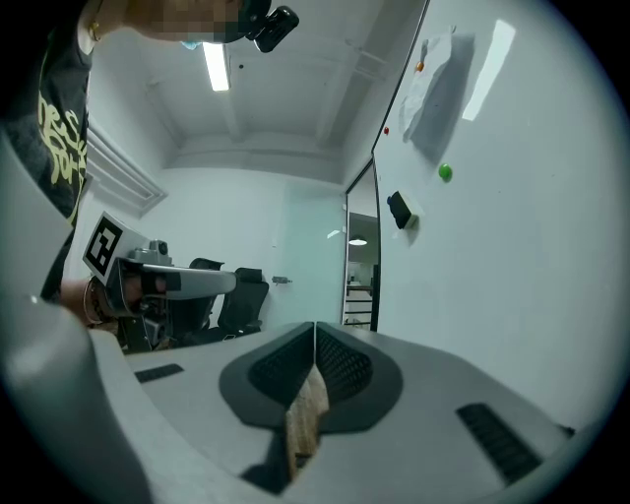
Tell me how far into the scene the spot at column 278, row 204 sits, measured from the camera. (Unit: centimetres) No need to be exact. 164 centimetres
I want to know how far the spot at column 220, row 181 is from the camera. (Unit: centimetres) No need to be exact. 158 centimetres
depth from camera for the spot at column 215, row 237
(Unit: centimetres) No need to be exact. 149 centimetres
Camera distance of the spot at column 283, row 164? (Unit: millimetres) 1729 millimetres
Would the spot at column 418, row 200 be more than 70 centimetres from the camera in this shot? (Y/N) N
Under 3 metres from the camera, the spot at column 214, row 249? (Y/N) Y
